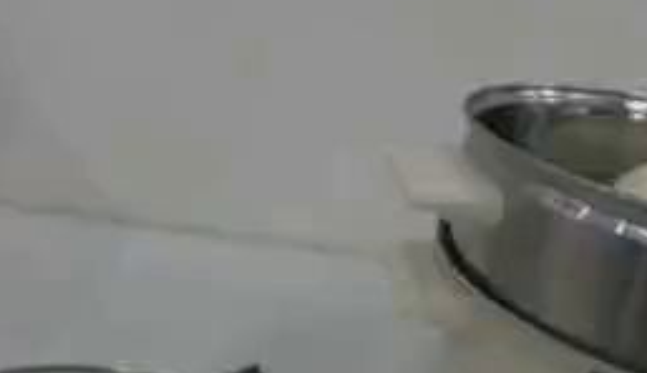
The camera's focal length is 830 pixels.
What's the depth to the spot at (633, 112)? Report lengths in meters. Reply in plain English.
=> 0.54 m.
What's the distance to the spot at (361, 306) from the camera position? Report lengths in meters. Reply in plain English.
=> Looks like 0.70 m.
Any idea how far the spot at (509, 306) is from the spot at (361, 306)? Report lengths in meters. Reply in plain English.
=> Roughly 0.32 m in a straight line.
